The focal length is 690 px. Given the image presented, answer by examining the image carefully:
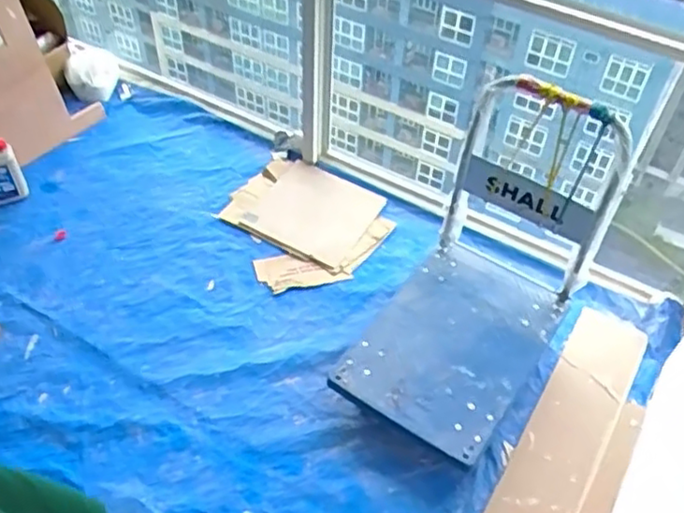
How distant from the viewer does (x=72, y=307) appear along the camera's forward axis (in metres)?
2.139

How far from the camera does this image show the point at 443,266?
237.9 cm

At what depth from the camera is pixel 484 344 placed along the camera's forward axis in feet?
7.043

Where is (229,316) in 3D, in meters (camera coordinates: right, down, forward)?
(-0.367, 0.197, 2.247)

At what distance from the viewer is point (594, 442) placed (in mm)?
1990

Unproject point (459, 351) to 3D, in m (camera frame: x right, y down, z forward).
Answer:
(0.363, 0.292, 2.115)

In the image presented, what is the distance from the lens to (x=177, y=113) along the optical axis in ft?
9.169

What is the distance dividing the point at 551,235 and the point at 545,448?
65.1cm

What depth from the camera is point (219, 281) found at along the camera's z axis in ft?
7.754

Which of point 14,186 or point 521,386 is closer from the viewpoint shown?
point 521,386

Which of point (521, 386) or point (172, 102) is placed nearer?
point (521, 386)

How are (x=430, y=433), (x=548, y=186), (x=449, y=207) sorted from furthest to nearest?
(x=449, y=207)
(x=548, y=186)
(x=430, y=433)

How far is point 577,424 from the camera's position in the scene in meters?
2.056

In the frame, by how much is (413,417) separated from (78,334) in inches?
40.88

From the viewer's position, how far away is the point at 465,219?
2.331 m

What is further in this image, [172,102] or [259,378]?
[172,102]

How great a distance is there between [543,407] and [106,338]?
1.358 m

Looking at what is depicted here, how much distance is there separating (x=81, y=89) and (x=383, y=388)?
1.589m

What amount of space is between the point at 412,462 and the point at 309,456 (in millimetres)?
293

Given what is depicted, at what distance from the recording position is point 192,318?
2199mm

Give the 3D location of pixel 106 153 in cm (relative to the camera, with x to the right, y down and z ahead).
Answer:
(-89.8, -39.4, 261.7)

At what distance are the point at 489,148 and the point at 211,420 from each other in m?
1.157

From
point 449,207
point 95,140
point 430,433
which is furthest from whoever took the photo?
point 95,140
